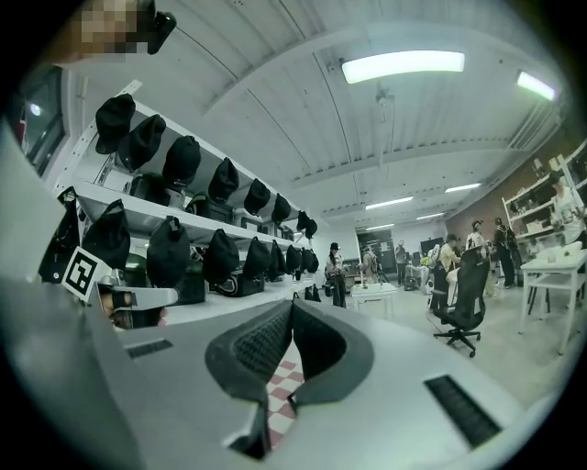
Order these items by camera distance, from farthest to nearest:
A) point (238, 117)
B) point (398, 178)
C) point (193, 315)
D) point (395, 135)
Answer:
point (398, 178) > point (395, 135) > point (238, 117) > point (193, 315)

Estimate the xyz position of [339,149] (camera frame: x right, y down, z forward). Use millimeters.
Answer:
(726, -1304, 1897)

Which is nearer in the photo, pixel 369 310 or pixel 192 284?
pixel 192 284

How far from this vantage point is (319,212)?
14.008ft

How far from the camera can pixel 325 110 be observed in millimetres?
1282

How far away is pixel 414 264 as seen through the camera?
3.40 metres

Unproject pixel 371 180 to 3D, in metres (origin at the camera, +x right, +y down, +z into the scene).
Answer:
(1.723, -1.150, 2.676)

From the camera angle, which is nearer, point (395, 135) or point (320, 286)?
point (395, 135)

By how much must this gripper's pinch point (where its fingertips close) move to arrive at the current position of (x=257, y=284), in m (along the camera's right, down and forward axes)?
(-0.260, 0.328, 0.868)

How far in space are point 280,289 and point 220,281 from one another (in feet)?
2.01

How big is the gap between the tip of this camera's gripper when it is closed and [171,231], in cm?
52.2

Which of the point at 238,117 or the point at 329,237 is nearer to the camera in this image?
the point at 238,117

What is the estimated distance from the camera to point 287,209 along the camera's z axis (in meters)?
1.11

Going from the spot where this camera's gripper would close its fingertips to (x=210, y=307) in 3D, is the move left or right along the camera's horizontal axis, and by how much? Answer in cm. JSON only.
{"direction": "left", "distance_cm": 39.2}

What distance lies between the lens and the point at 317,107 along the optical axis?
1251 millimetres

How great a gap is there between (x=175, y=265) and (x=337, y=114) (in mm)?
2030

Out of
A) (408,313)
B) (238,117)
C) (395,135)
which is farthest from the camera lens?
(408,313)

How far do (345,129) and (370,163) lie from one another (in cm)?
78.2

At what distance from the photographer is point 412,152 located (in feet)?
5.47

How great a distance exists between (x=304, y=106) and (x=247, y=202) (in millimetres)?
1365

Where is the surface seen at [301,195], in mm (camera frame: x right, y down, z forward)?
(194, -882, 3224)

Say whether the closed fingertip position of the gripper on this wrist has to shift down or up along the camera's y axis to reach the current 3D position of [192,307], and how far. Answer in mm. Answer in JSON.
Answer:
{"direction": "down", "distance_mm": 308}

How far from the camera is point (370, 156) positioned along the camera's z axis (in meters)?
2.01

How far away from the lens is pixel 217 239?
55.8 cm

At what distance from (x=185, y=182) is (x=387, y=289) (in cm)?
231.8

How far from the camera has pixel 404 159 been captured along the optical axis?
1.74m

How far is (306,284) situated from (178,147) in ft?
4.89
